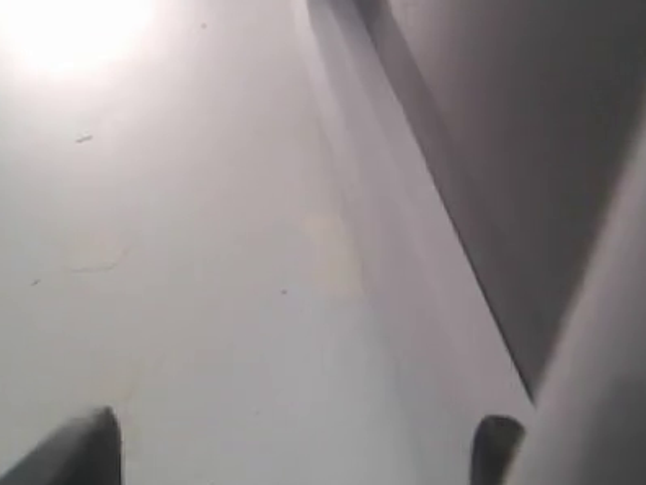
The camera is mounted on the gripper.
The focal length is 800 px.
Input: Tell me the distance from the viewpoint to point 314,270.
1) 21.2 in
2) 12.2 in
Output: 2
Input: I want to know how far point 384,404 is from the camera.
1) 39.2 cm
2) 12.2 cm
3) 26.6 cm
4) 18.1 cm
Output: 3
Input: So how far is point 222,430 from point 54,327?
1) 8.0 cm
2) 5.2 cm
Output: 1
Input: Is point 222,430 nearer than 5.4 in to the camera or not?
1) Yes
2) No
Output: 2
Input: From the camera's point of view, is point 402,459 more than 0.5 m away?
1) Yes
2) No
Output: 2
